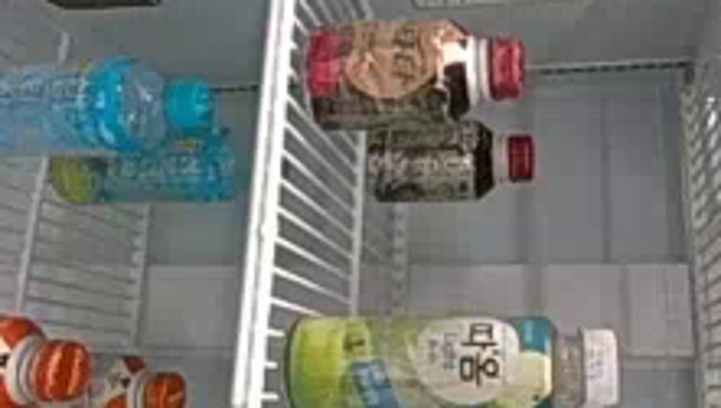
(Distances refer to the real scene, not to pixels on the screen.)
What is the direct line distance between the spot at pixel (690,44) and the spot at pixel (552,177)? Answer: roughly 176 millimeters
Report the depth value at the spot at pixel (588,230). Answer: roughly 668 millimeters
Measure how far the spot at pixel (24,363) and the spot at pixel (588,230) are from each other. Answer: roughly 483 millimeters
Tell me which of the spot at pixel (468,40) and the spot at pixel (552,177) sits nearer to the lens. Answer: the spot at pixel (468,40)
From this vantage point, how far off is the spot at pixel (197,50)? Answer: roughly 692 millimeters
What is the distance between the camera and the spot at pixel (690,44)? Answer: roughly 615 millimeters
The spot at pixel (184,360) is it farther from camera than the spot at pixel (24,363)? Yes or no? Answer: yes
